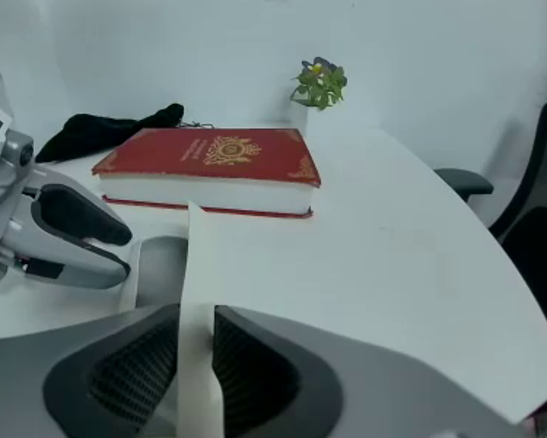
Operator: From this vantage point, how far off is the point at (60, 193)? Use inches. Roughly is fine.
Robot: 5 inches.
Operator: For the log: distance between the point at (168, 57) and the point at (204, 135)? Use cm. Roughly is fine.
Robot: 26 centimeters.
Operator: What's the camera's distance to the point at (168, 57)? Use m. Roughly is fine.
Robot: 0.38 meters.
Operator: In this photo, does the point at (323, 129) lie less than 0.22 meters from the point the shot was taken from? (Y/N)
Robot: N.
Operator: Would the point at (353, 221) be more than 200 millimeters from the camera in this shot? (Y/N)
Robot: Y.
